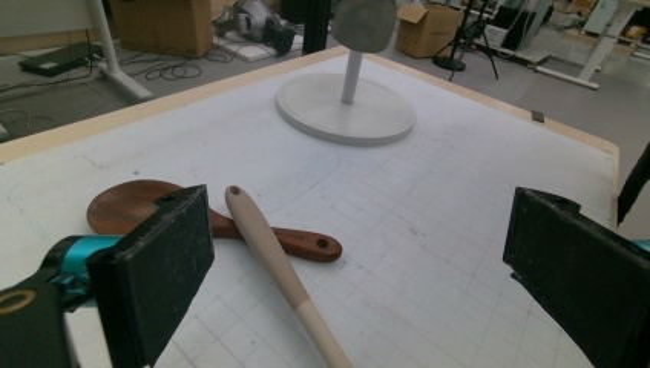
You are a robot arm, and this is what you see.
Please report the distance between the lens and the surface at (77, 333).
21.1 cm
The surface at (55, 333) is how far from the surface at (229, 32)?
282.3 cm
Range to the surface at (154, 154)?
36.3 cm
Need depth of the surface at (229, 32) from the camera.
252.4 cm
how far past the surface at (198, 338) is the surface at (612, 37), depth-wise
262.9 cm
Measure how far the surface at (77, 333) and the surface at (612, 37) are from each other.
396.3 cm
